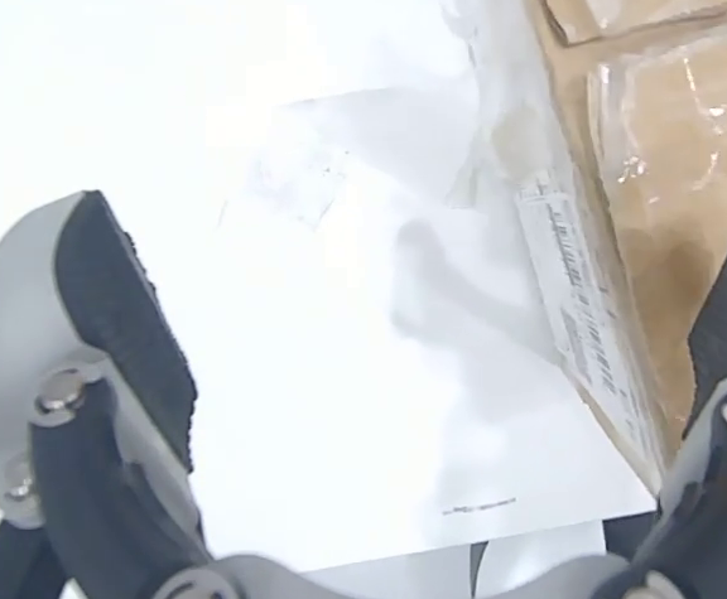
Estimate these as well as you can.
<question>Of the spot at pixel (678,54) and the spot at pixel (24,112), which lies nearer to the camera? Use a full sentence.</question>
<answer>Looking at the spot at pixel (678,54) and the spot at pixel (24,112), what sits nearer the lens is the spot at pixel (678,54).</answer>
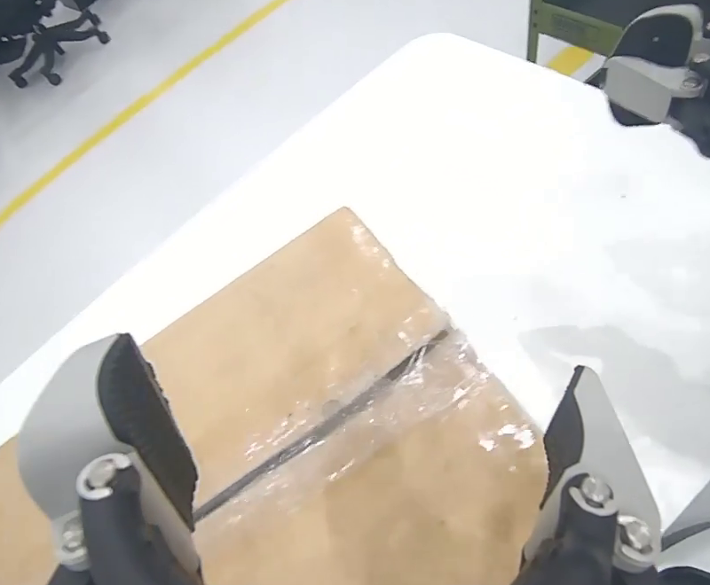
<question>Of the spot at pixel (8,29) and the spot at pixel (210,177), which lies nearer to the camera? Use a full sentence.</question>
<answer>Looking at the spot at pixel (8,29) and the spot at pixel (210,177), what sits nearer the lens is the spot at pixel (210,177).</answer>
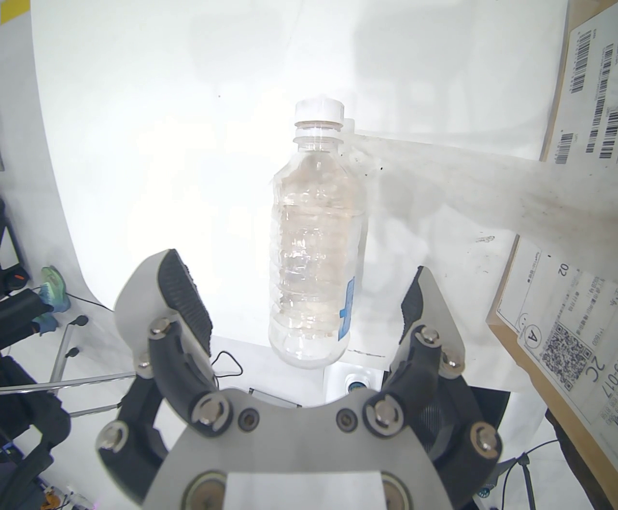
<question>Of the spot at pixel (266,252) and the spot at pixel (101,311), which lies nearer to the camera? Use a full sentence.</question>
<answer>Looking at the spot at pixel (266,252) and the spot at pixel (101,311), what sits nearer the lens is the spot at pixel (266,252).</answer>
